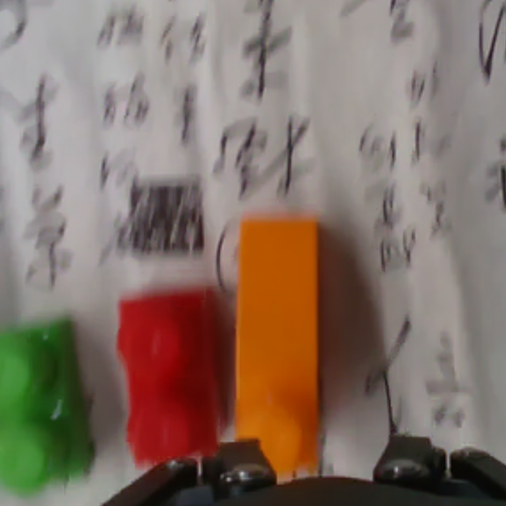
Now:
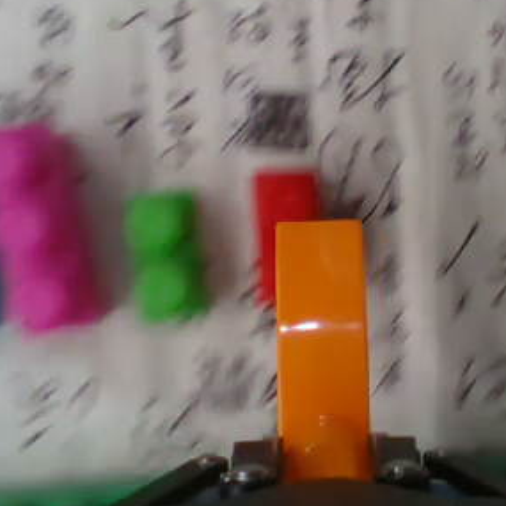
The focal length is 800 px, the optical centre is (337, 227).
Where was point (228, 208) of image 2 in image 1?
[113, 324]
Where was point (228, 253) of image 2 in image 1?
[117, 376]
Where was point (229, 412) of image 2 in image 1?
out of view
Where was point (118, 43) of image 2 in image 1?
out of view
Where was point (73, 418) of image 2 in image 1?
out of view
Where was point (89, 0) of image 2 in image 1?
out of view
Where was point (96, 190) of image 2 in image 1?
out of view
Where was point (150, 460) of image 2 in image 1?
out of view
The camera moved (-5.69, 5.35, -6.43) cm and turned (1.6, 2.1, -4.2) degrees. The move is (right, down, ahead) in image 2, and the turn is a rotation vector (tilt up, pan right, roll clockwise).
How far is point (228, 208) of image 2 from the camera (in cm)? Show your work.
Same point in image 1: (113, 324)
Lens distortion: small
Without the rotation = (113, 324) rotated by (-1.6, -2.1, 4.2) degrees = (73, 330)
Shift in x = 73 - 228 = -155 px
Pixels from centre = 73 - 337 = -264 px
Depth = (focal length × move right - pixels from centre × move ahead) / shift = (800 × (-5.69) - (-264) × (-6.43)) / (-155) = (-4552 - 1697.52) / (-155) = -6249.52 / (-155) = 40.3 cm
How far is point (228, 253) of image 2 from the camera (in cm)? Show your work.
Same point in image 1: (117, 376)
Lens distortion: small
Without the rotation = (117, 376) rotated by (-1.6, -2.1, 4.2) degrees = (72, 383)
Shift in x = 72 - 228 = -156 px
Pixels from centre = 72 - 337 = -265 px
Depth = (focal length × move right - pixels from centre × move ahead) / shift = (800 × (-5.69) - (-265) × (-6.43)) / (-156) = (-4552 - 1703.95) / (-156) = -6255.95 / (-156) = 40.1 cm
